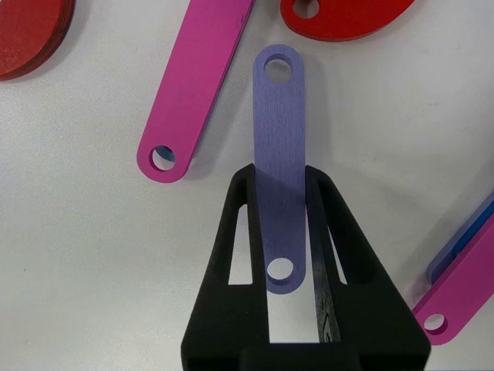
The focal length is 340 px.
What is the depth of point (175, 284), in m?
0.149
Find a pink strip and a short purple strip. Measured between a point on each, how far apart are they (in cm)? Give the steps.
Pink strip: pixel (200, 80), depth ~ 12.2 cm
Short purple strip: pixel (278, 117), depth ~ 11.6 cm
Gap in the image plane ~ 3.1 cm
Depth gap = 12.2 - 11.6 = 0.6 cm
Straight-line distance = sqrt(gap in the image plane**2 + depth gap**2) = sqrt(3.1**2 + 0.6**2) = 3.2 cm
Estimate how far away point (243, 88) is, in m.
0.132
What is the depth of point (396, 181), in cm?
13.8
